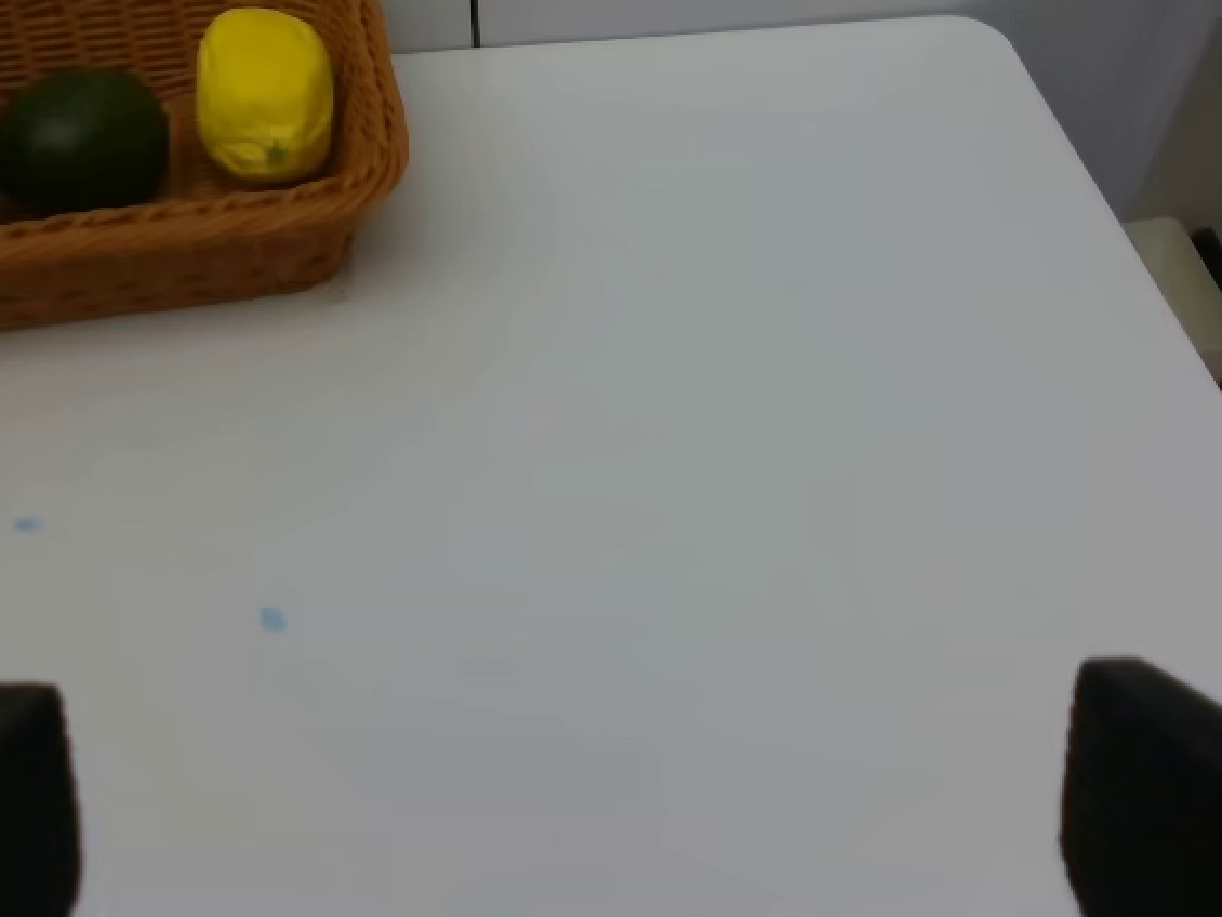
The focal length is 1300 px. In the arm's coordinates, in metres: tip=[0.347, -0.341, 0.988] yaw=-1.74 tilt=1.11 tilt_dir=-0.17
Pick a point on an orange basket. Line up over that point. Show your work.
Orange basket: at (117, 258)
Spot straight below the gripper: below the image
Offset right in the image ≈ -0.160 m
Offset up in the image ≈ 0.320 m
Image right, in the arm's axes = (cos(yaw), sin(yaw)) = (cos(-1.74), sin(-1.74)) = (-0.168, -0.986)
Image up, in the arm's axes = (-sin(yaw), cos(yaw)) = (0.986, -0.168)
Move = offset right · image right + offset up · image up = -0.160 · (-0.168, -0.986) + 0.320 · (0.986, -0.168) = (0.342, 0.104) m
Target = tip + move = (0.347, -0.341) + (0.342, 0.104) = (0.689, -0.237) m
Distance to move = √(0.342² + 0.104²) = 0.357 m
Lined up to begin with (within 0.02 m)? 0.357 ≥ 0.02, so no
